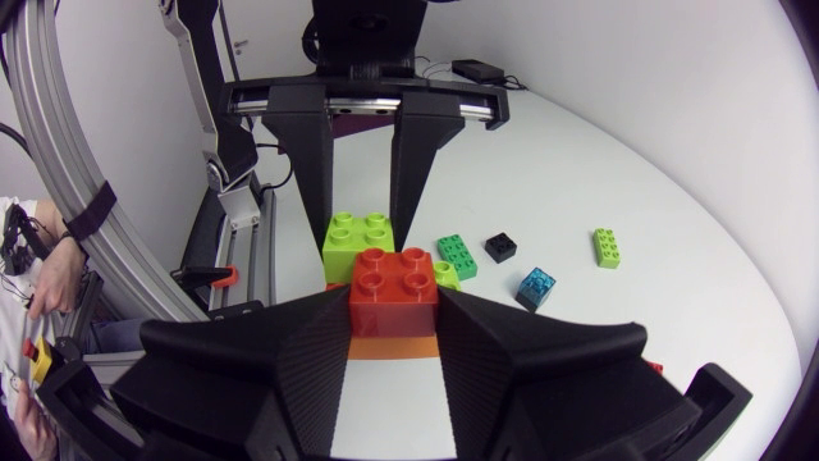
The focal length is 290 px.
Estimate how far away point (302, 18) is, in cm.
208.4
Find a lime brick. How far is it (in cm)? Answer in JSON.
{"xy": [356, 234], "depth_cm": 13.7}
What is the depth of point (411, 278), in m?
0.10
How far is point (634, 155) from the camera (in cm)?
56.4
